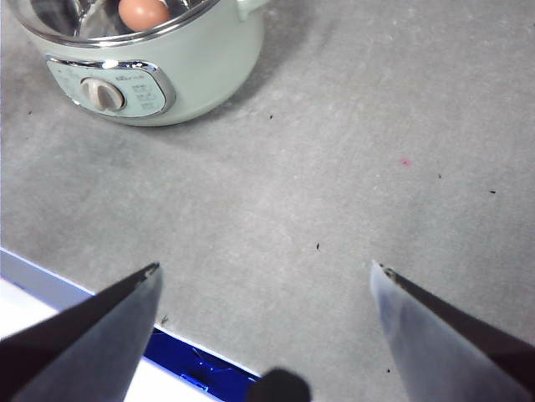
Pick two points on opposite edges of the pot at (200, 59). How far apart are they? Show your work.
Real span ≈ 20.7 cm
Edges: (47, 63), (255, 63)
Apparent span = 255 - 47 = 208 px
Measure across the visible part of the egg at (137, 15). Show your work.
Real span ≈ 5.4 cm
Edges: (119, 15), (169, 15)
Apparent span = 169 - 119 = 50 px
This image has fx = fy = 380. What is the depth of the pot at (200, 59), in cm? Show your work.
Depth = focal length × real span / apparent span = 380 × 20.7 / 208 = 37.8 cm
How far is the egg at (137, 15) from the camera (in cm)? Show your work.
Depth = focal length × real span / apparent span = 380 × 5.4 / 50 = 41.0 cm
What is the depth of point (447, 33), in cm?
47.0
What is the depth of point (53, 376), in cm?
7.3
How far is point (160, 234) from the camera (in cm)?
39.0
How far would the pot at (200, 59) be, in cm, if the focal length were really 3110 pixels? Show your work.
Depth = focal length × real span / apparent span = 3110 × 20.7 / 208 = 309.5 cm
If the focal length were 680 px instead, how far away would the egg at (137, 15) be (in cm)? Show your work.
Depth = focal length × real span / apparent span = 680 × 5.4 / 50 = 73.4 cm
